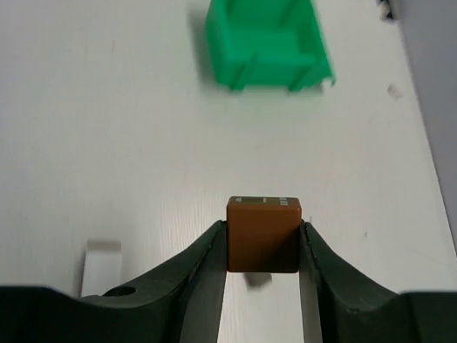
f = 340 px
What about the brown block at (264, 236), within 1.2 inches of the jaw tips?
Yes
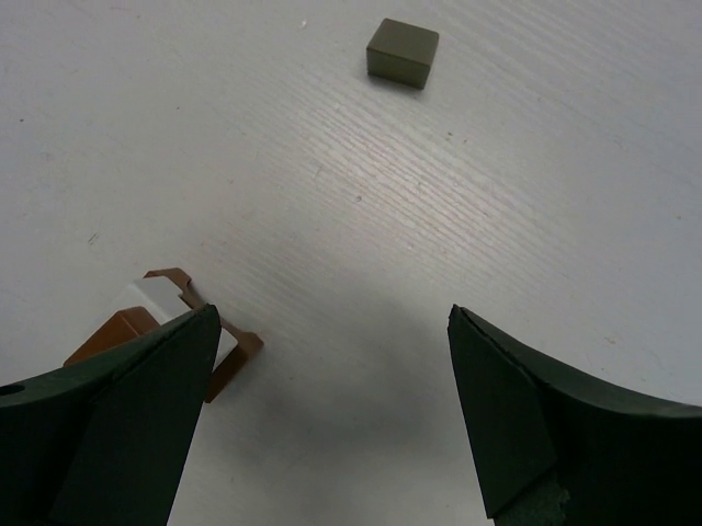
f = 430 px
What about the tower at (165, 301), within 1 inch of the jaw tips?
No
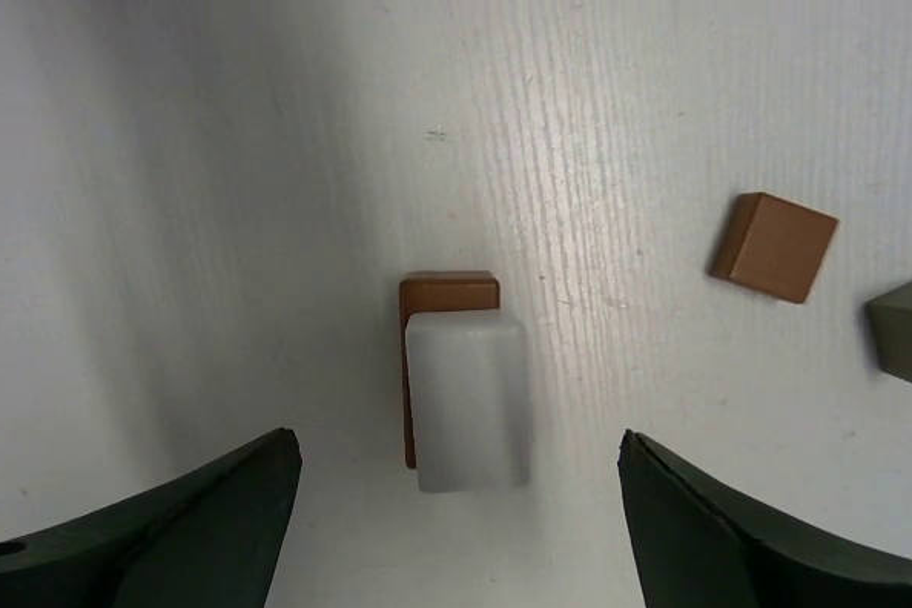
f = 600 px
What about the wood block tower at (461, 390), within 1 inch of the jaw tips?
Yes
